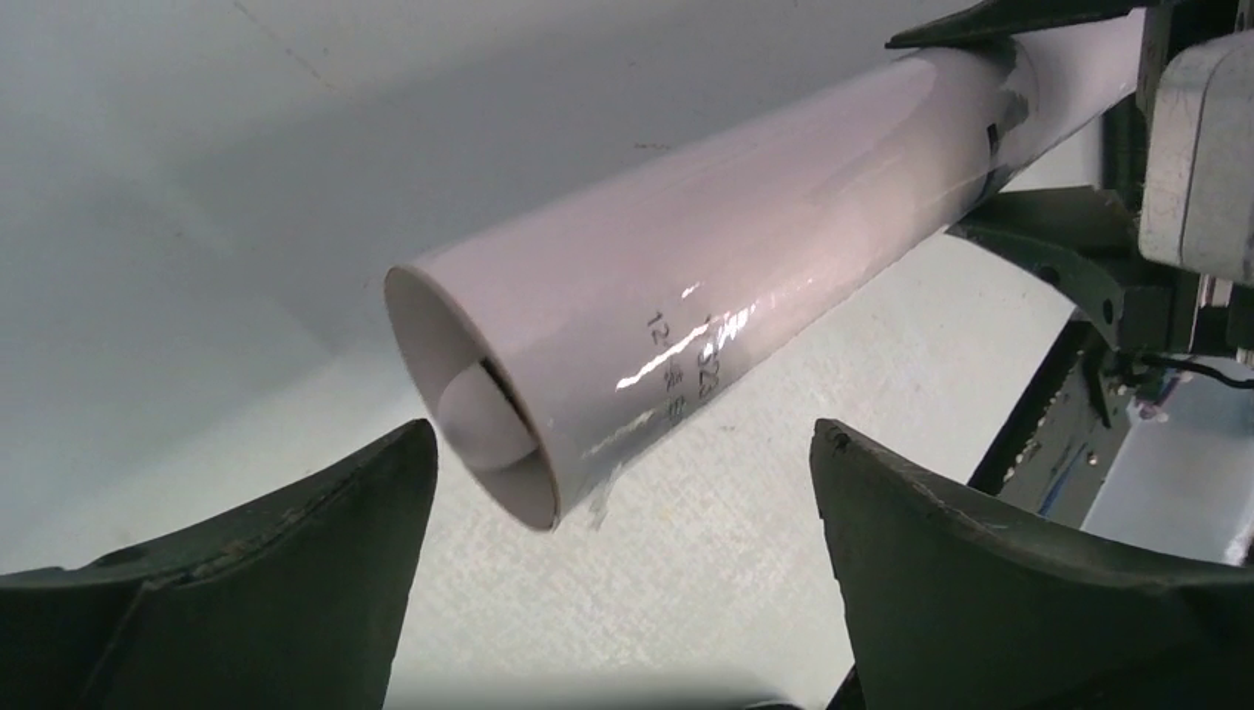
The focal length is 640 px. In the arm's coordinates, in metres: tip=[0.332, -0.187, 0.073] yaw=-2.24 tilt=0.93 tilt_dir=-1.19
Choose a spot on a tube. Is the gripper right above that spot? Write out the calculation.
Tube: at (740, 252)
Going straight down, the gripper lands at: (623, 433)
Gap right in the image ≈ 0.022 m
Gap up in the image ≈ 0.042 m
Image right, in the arm's axes = (cos(yaw), sin(yaw)) = (cos(-2.24), sin(-2.24)) = (-0.620, -0.784)
Image up, in the arm's axes = (-sin(yaw), cos(yaw)) = (0.784, -0.620)
Move = gap right · image right + gap up · image up = 0.022 · (-0.620, -0.784) + 0.042 · (0.784, -0.620) = (0.019, -0.043) m
New position = tip + move = (0.332, -0.187) + (0.019, -0.043) = (0.351, -0.230) m
Distance to move = √(0.019² + (-0.043)²) = 0.047 m
Lined up (within 0.02 m)? 0.047 ≥ 0.02, so no
